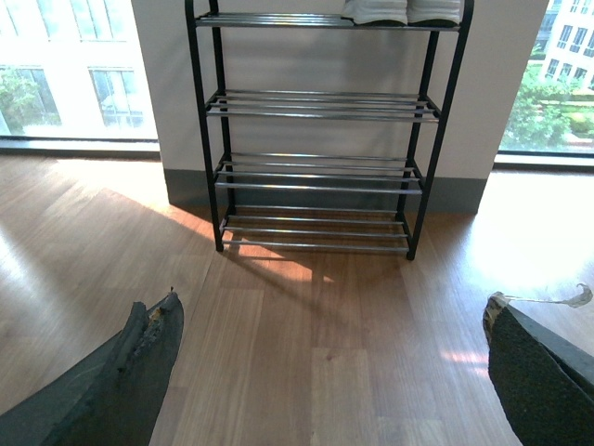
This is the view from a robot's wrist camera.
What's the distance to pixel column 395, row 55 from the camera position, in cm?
Close to 90.7 cm.
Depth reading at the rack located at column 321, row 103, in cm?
I'd estimate 97.5 cm.
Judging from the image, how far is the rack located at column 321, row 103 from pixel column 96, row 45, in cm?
I'd say 91.6 cm.
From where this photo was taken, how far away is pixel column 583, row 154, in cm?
Its depth is about 137.4 cm.
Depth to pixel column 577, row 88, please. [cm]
125.9 cm or so.
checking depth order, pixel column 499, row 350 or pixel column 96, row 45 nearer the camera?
Pretty sure it's pixel column 499, row 350.
